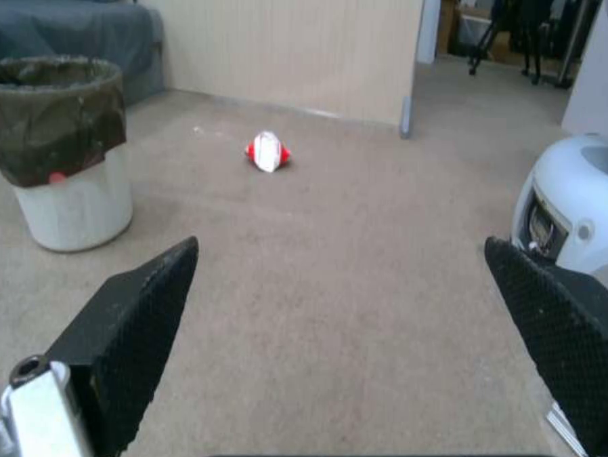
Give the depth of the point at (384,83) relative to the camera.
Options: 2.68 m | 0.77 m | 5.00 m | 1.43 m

1.43 m

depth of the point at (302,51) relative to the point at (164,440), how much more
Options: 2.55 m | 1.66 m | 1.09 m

1.09 m

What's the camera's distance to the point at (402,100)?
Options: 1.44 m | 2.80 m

1.44 m

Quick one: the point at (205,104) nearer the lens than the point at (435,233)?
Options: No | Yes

No

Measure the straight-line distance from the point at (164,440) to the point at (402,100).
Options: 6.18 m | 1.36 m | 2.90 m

1.36 m

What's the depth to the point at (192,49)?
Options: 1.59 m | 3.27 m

1.59 m

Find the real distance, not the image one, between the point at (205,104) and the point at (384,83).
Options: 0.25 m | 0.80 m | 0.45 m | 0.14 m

0.80 m

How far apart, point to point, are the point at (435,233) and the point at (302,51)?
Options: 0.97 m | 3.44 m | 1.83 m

0.97 m

